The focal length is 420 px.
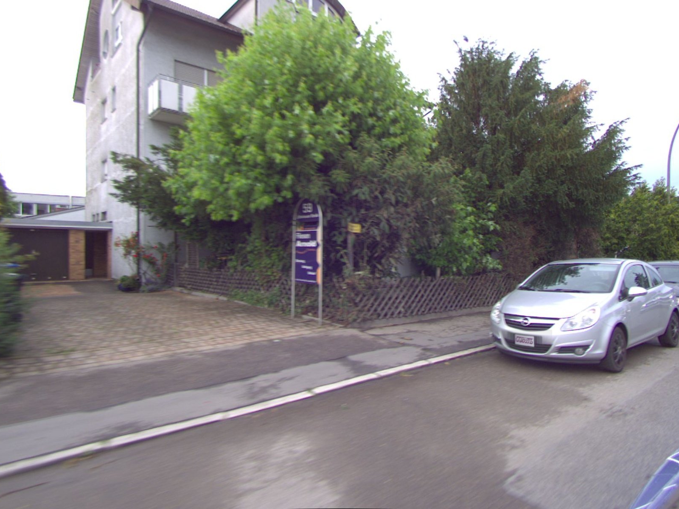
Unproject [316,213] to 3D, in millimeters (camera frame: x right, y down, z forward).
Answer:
(-448, -755, 8134)

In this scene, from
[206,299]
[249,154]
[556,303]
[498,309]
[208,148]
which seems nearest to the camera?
[556,303]

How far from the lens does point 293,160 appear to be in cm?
782

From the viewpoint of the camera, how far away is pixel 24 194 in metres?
66.2

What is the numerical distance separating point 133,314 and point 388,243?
221 inches

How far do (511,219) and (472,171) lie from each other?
5.27 feet

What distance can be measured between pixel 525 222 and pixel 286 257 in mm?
6969

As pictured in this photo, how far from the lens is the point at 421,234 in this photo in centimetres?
1008

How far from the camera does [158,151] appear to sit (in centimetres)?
1234

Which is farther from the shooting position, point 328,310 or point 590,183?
point 590,183

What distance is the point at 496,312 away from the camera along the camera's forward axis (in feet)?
20.6

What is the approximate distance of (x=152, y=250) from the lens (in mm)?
15251

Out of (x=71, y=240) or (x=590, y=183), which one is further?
(x=71, y=240)

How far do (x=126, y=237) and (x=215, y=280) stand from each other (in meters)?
6.67

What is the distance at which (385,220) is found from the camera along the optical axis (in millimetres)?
7769

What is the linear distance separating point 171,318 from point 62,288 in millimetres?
8836

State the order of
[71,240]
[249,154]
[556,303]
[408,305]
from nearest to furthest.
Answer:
[556,303] < [249,154] < [408,305] < [71,240]

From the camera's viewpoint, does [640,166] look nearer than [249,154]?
No

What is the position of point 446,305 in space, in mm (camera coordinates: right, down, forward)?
(2445, 1111, 9589)

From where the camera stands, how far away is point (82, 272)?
18.1 metres

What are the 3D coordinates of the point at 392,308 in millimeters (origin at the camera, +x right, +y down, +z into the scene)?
(1071, 1042, 8439)

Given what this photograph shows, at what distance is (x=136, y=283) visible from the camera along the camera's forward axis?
49.2ft

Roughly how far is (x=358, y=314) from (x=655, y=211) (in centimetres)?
1946
